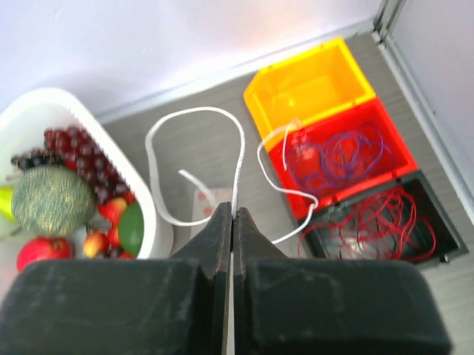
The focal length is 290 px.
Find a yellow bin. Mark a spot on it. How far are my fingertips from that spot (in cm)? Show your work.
Where the fingertips would meet: at (232, 212), depth ≈ 14.9 cm
Yellow bin: at (320, 83), depth ≈ 52.8 cm
Ahead = object depth − fingertip depth = 52.8 − 14.9 = 37.9 cm
Right of the fingertips ≈ 15.3 cm
Down from the fingertips ≈ -19.0 cm
Straight-line distance = √(ahead² + right² + down²) = √(37.9² + 15.3² + (-19.0)²) = 45.1 cm
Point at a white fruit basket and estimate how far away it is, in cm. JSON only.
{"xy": [43, 109], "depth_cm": 45.5}
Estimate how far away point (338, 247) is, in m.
0.451
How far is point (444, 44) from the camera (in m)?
0.451
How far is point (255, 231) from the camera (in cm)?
10.6
